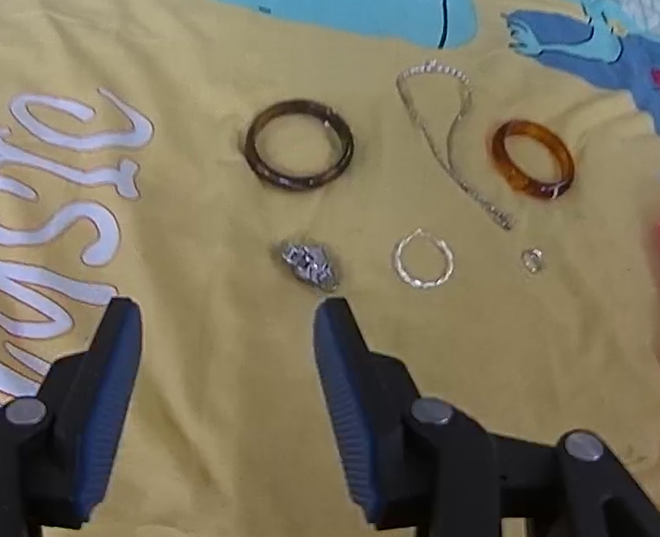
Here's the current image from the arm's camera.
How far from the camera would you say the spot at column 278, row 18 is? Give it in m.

0.429 metres or so.

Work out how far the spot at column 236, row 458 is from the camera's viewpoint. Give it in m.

About 0.245 metres from the camera.

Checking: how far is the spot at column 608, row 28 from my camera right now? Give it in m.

The camera is 0.545 metres from the spot at column 608, row 28.

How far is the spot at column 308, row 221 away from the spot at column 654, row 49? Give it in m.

roughly 0.543 metres

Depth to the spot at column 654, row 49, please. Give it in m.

About 0.549 metres.

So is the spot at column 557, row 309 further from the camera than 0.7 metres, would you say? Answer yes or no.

no

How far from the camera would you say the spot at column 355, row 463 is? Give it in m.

0.082 metres, roughly.

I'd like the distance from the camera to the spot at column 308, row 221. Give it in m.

I'd estimate 0.335 metres.

